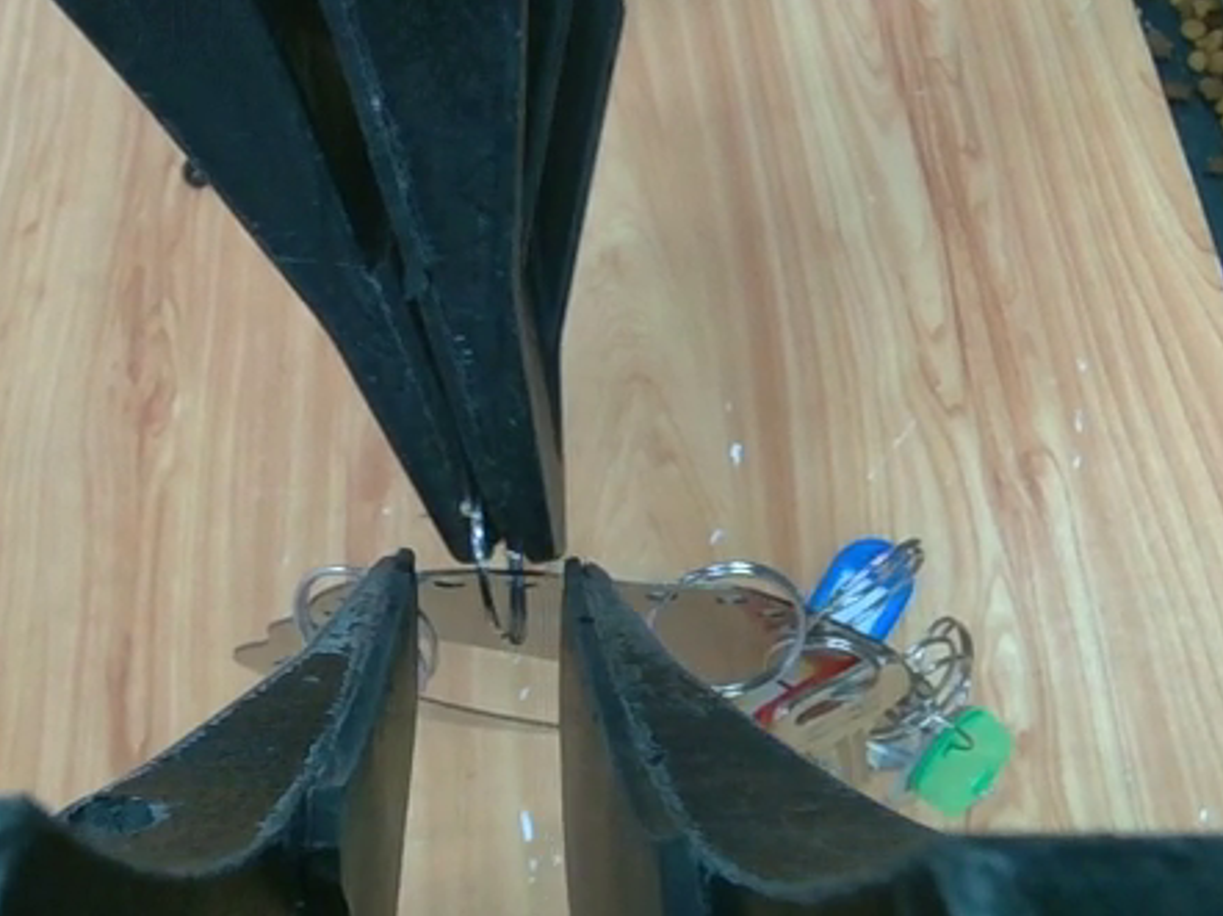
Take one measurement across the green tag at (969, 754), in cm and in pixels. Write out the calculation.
Actual size ~ 2.8 cm
Endpoints: (924, 800), (1002, 722)
Apparent size = sqrt((1002 - 924)**2 + (800 - 722)**2) = 110 px
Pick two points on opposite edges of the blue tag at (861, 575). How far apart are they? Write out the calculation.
Actual size ~ 2.3 cm
Endpoints: (830, 561), (911, 597)
Apparent size = sqrt((911 - 830)**2 + (597 - 561)**2) = 89 px
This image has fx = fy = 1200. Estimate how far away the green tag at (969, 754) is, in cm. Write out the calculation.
Distance = focal length * actual size / apparent size = 1200 * 2.8 / 110 = 30.5 cm
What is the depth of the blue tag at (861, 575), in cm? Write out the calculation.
Distance = focal length * actual size / apparent size = 1200 * 2.3 / 89 = 31.0 cm
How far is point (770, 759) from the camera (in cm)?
8.9
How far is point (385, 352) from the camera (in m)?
0.127
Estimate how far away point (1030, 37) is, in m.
0.368
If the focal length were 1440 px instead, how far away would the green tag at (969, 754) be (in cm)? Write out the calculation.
Distance = focal length * actual size / apparent size = 1440 * 2.8 / 110 = 36.7 cm
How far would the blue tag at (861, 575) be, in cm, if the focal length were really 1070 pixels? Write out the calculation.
Distance = focal length * actual size / apparent size = 1070 * 2.3 / 89 = 27.7 cm
